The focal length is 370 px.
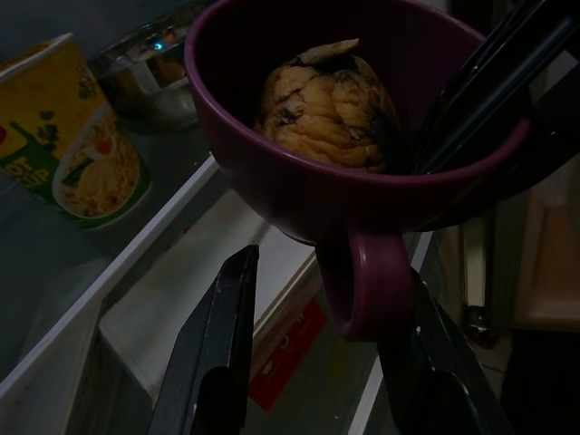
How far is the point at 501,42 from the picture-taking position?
0.094 meters

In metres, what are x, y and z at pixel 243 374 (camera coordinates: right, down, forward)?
(-0.010, 0.032, 0.074)

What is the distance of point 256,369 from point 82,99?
241 millimetres

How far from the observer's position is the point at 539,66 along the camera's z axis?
8.9 cm

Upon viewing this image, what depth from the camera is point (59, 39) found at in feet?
0.688

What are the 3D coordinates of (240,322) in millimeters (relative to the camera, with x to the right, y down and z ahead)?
(-11, 22, 77)

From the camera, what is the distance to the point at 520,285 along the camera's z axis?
48.1cm

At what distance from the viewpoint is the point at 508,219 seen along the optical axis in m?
0.414

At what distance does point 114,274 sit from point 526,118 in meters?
0.223

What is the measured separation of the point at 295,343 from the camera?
0.357 m

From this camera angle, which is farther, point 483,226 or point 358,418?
point 483,226

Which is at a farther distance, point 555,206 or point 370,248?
point 555,206

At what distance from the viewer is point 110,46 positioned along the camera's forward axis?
0.341 m

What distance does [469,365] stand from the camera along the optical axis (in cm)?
6.7

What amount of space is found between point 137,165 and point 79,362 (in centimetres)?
21.1

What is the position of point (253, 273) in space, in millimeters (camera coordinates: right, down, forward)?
(-10, 14, 92)

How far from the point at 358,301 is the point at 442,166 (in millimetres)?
52

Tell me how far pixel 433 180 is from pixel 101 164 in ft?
0.725

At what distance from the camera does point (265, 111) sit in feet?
0.444

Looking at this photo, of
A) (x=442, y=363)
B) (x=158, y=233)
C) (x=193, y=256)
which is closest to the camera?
(x=442, y=363)

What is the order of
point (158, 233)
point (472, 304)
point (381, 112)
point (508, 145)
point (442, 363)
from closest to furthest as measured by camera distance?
1. point (442, 363)
2. point (508, 145)
3. point (381, 112)
4. point (158, 233)
5. point (472, 304)

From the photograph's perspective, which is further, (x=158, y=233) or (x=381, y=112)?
(x=158, y=233)

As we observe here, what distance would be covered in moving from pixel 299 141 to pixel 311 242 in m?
0.035
